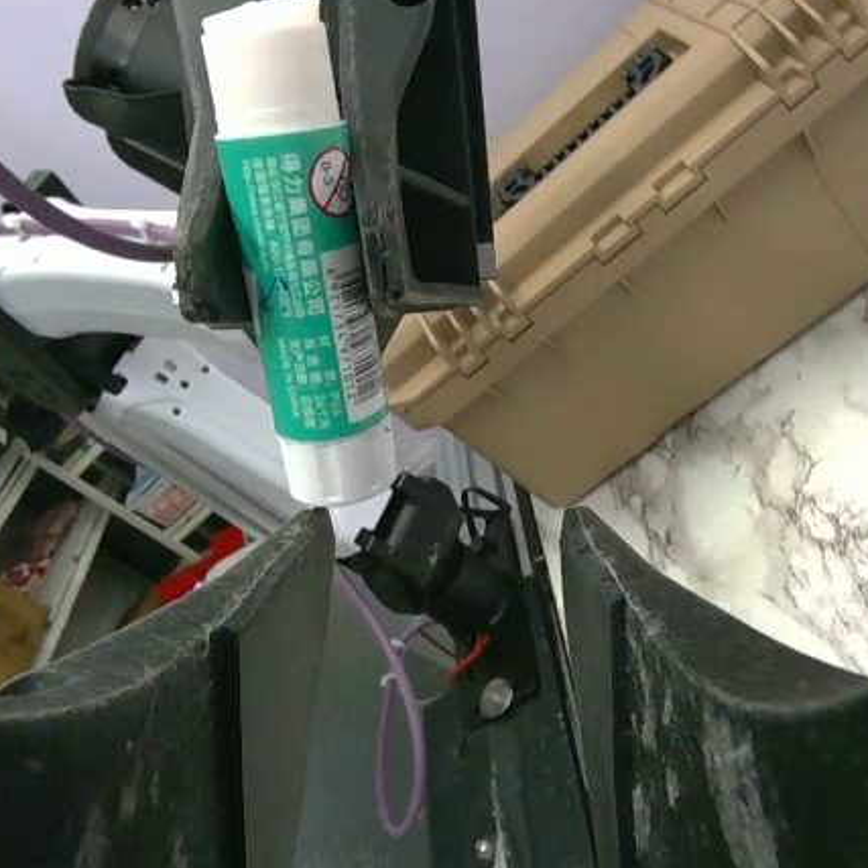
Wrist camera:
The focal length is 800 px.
fingers to the glue stick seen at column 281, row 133 forward along the gripper's pointing direction (mm) = 19
gap fingertips the small white cap seen at column 269, row 45 (mm) = 85
the glue stick lateral offset from the jaws (mm) = 21 left
